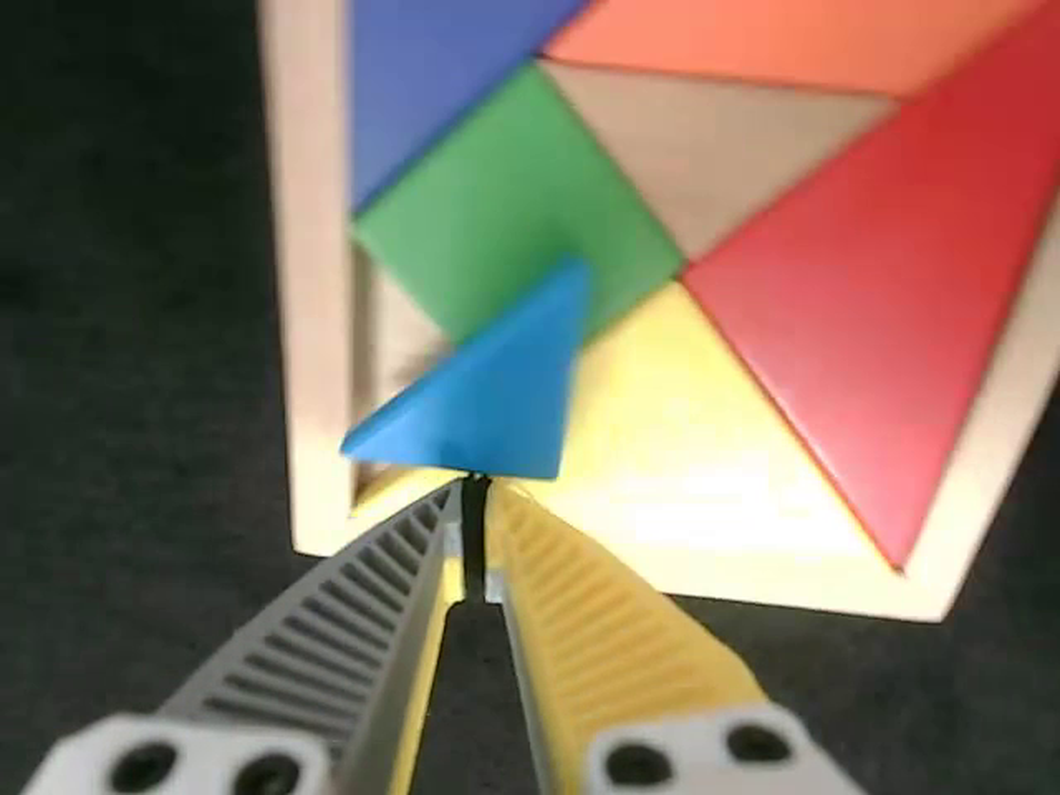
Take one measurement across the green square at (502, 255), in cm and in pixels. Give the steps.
Physical span: about 3.6 cm
Edges: (431, 318), (613, 159)
Apparent span = sqrt((613 - 431)^2 + (318 - 159)^2) = 242 px
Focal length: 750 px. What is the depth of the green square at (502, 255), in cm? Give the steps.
Distance from the camera = focal length * physical span / apparent span = 750 * 3.6 / 242 = 11.2 cm
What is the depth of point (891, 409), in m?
0.123
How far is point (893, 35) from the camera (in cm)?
9.9
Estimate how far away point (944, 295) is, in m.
0.114
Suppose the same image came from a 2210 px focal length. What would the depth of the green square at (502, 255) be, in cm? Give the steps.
Distance from the camera = focal length * physical span / apparent span = 2210 * 3.6 / 242 = 32.9 cm
